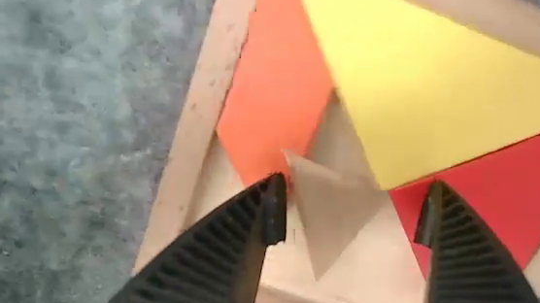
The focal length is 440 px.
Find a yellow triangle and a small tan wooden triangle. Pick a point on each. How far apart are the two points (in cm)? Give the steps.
Yellow triangle: at (437, 95), depth ~ 11.7 cm
Small tan wooden triangle: at (335, 203), depth ~ 13.2 cm
Gap across the image ~ 4.1 cm
Depth gap = 13.2 - 11.7 = 1.5 cm
Straight-line distance = sqrt(gap across the image**2 + depth gap**2) = sqrt(4.1**2 + 1.5**2) = 4.4 cm
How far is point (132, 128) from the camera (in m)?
0.132
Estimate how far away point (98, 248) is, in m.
0.142
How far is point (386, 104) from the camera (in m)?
0.119
